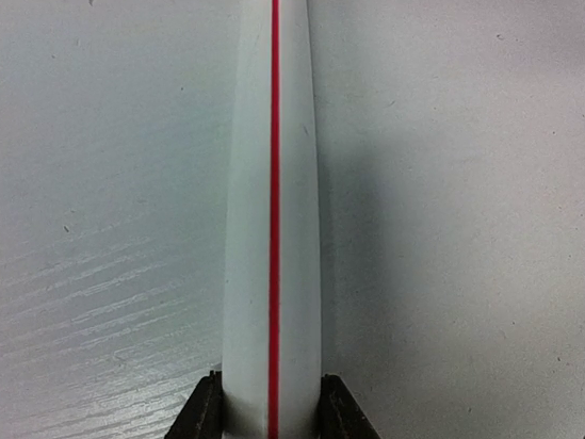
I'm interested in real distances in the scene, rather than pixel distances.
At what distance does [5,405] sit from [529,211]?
0.193m

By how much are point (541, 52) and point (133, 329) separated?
0.218m

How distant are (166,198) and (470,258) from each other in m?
0.099

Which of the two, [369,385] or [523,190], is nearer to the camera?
[369,385]

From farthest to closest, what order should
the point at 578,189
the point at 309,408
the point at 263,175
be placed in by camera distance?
the point at 578,189
the point at 263,175
the point at 309,408

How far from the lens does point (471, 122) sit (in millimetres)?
127

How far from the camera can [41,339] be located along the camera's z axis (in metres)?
0.090

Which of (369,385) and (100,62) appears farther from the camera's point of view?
(100,62)

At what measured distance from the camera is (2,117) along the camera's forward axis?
107mm

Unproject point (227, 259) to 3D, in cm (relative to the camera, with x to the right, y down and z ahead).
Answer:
(-1.8, 1.1, 10.1)

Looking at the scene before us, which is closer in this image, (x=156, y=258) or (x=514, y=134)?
(x=156, y=258)

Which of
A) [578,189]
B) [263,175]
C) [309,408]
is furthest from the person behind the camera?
[578,189]

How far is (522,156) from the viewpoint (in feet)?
0.413

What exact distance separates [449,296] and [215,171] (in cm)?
8.3

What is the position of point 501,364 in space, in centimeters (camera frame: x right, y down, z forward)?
(7.0, 4.8, 10.2)

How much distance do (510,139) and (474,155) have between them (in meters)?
0.023

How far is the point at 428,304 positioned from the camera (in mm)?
106

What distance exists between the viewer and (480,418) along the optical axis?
0.097 metres

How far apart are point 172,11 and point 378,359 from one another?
14.8 cm

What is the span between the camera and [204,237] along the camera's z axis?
104mm

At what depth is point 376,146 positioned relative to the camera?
11.9cm

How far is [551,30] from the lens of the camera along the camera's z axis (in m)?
0.156

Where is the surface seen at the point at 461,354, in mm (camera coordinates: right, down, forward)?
(54, 42, 102)
